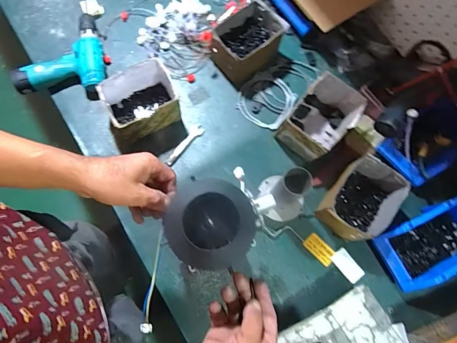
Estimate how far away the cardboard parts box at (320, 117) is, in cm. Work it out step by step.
Edges: (348, 84), (294, 155)
Real span ≈ 18.7 cm
Span in the image = sqrt((348 - 294)^2 + (155 - 84)^2) = 89 px
Focal length ≈ 340 px
Distance from the camera = focal length * real span / span in the image = 340 * 18.7 / 89 = 71.4 cm
